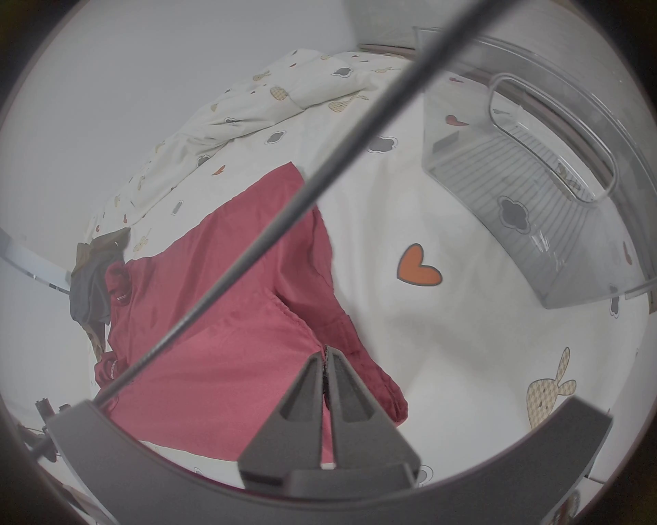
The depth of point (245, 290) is 0.17 meters.
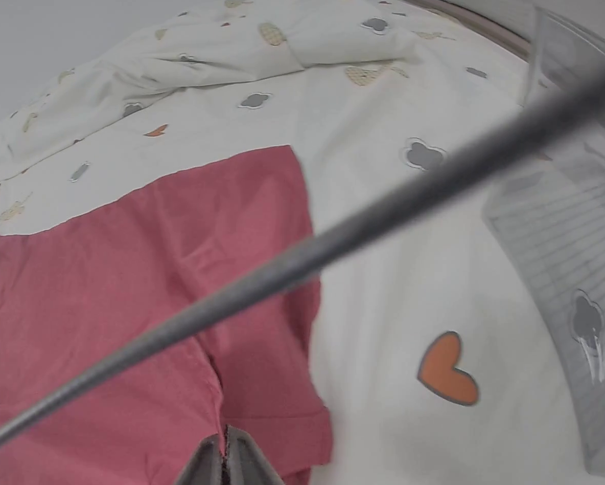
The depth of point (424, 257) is 0.18 meters.
